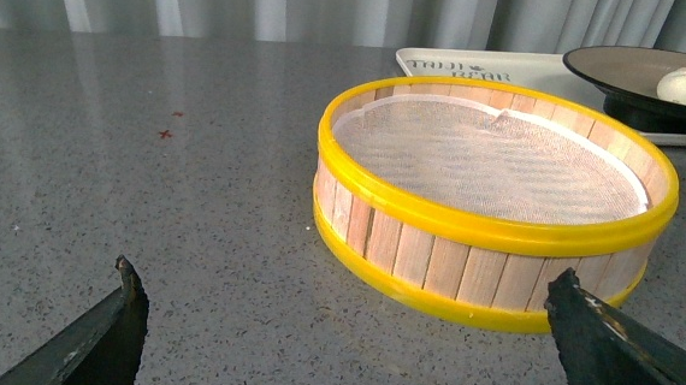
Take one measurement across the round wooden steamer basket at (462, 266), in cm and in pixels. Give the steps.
Actual span ≈ 18.9 cm
Edge pixels: (317, 164), (654, 243)
Span in pixels = √((654 - 317)² + (243 - 164)²) = 346 px
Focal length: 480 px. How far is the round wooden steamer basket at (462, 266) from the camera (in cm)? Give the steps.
Depth = focal length · actual span / span in pixels = 480 · 18.9 / 346 = 26.2 cm
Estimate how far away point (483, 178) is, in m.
0.341
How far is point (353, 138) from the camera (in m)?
0.364
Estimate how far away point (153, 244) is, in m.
0.305
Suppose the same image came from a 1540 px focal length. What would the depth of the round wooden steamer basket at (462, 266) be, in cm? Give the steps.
Depth = focal length · actual span / span in pixels = 1540 · 18.9 / 346 = 84.1 cm
